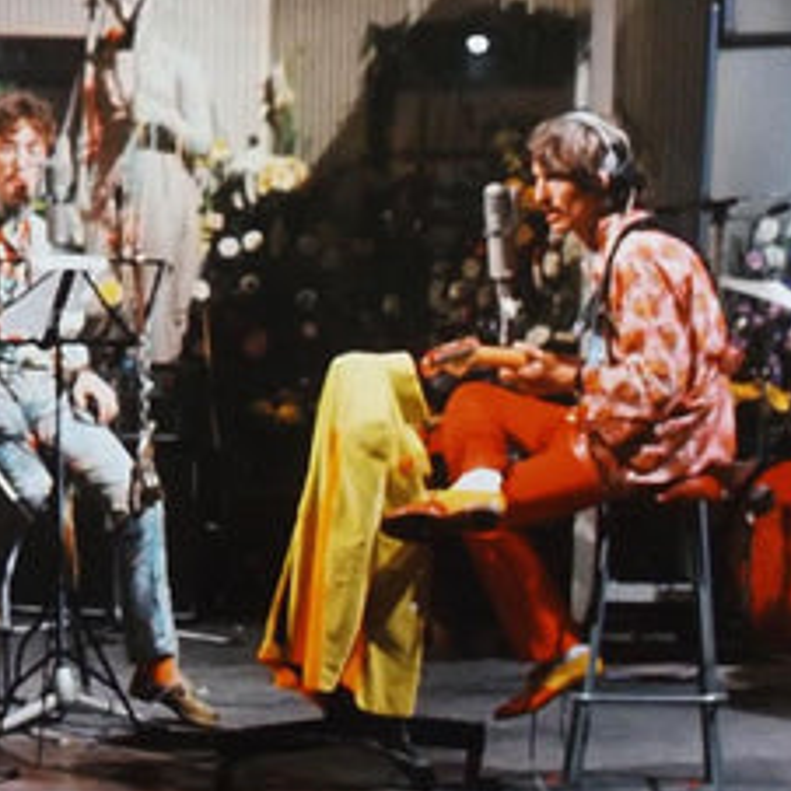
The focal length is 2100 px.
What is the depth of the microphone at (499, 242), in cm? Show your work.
Edges: (499, 181), (499, 290)
Real size across the line of sight ~ 32.0 cm
Apparent size = 290 - 181 = 109 px
Distance = focal length * real size / apparent size = 2100 * 32.0 / 109 = 616.5 cm
